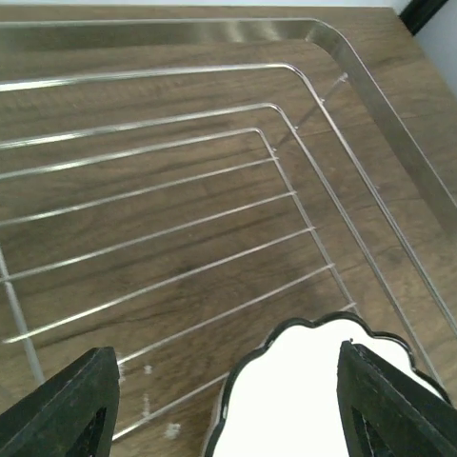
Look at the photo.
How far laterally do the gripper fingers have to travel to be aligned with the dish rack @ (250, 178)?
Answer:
Probably 2.0 cm right.
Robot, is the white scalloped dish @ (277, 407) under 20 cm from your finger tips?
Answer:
yep
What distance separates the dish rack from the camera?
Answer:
Close to 30.2 cm.
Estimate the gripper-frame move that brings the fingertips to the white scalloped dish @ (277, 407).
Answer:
It's 2.2 cm right, 6.9 cm down and 4.5 cm forward in the gripper's frame.
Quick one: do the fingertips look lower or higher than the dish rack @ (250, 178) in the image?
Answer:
In the image, the fingertips appear lower than the dish rack @ (250, 178).
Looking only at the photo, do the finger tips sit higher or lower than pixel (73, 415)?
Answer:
In the photo, the finger tips appear higher than pixel (73, 415).
